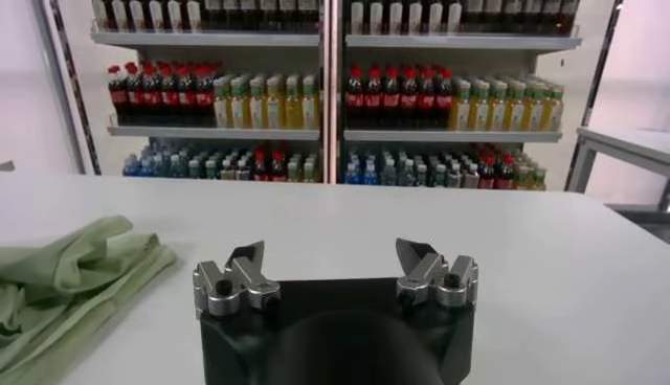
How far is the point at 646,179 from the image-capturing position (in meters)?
2.170

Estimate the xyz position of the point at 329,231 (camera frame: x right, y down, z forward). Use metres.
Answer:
(-0.011, 0.046, 0.477)

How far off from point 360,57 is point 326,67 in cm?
37.0

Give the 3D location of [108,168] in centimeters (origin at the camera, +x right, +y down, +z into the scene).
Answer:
(-150.9, -19.5, 225.6)

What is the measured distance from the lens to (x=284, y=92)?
4.736ft

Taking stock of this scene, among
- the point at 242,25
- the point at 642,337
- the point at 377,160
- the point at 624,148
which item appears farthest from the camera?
the point at 377,160

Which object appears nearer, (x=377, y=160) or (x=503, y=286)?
(x=503, y=286)

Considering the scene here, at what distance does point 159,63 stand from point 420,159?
129.4cm

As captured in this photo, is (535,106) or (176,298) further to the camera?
(535,106)

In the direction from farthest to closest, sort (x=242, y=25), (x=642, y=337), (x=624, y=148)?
(x=242, y=25) → (x=624, y=148) → (x=642, y=337)

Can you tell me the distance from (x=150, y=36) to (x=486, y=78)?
1.374 metres

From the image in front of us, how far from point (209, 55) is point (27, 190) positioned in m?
1.254

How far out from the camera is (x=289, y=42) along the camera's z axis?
1328 mm

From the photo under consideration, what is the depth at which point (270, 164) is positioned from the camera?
1507 millimetres

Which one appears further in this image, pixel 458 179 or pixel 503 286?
pixel 458 179

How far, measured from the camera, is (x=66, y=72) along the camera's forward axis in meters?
2.036

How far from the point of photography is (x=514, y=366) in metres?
0.280

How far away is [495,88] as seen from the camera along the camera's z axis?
4.491ft

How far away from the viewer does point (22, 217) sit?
48.9 cm

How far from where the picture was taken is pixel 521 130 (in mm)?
1427

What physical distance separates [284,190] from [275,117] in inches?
35.19

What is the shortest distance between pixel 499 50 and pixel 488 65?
7.7cm

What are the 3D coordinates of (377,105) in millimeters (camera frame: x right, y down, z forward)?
(165, -382, 1413)
